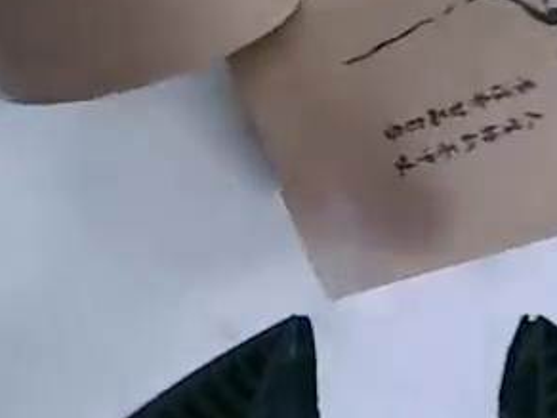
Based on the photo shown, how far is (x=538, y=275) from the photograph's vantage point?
225 millimetres

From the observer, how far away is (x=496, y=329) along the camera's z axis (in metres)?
0.23

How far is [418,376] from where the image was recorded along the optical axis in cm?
22.4

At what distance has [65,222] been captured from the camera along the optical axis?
0.18 metres

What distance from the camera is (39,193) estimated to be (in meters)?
0.18

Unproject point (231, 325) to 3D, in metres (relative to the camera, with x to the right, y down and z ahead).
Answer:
(-0.011, 0.027, 0.203)

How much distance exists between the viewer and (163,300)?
19.6 cm

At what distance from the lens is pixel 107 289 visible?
0.19 meters

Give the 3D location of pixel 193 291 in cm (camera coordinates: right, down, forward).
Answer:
(-1.9, 1.9, 19.7)

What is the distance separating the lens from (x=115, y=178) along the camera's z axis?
7.22 inches

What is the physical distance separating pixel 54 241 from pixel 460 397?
115mm

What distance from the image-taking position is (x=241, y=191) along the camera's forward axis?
0.19 meters

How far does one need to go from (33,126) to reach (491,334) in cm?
12.7

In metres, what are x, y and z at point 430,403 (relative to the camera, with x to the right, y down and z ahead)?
(0.040, 0.052, 0.228)
